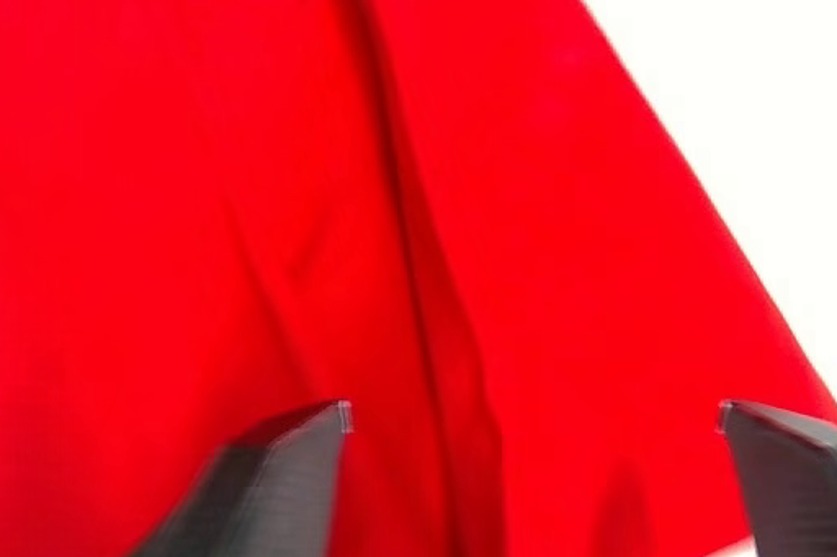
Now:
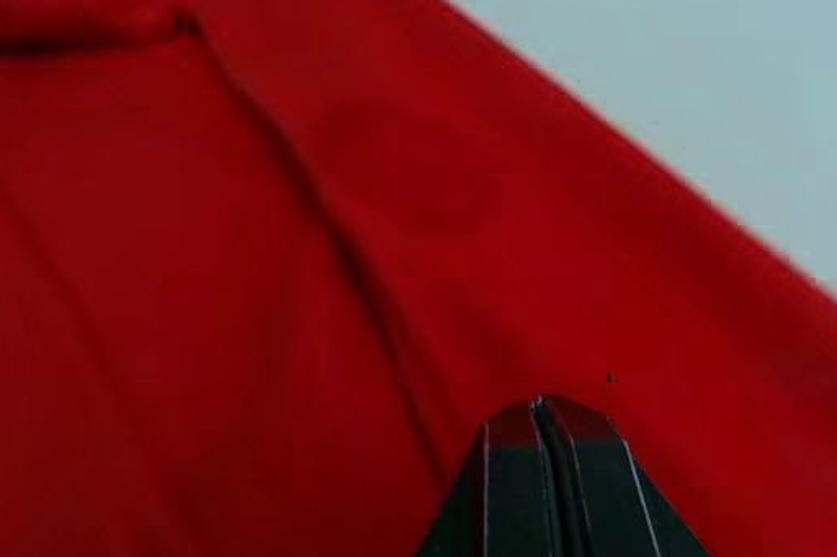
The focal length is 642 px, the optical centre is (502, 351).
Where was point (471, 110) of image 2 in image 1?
out of view
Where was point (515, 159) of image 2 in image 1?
out of view
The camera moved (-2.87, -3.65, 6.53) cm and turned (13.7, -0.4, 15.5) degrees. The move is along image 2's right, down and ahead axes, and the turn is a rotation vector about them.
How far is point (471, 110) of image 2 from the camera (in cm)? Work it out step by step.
Match in image 1: out of view, so can't triangulate
Estimated depth ≈ 13.8 cm
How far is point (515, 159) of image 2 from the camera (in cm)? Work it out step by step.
Match in image 1: out of view, so can't triangulate
Estimated depth ≈ 13.1 cm
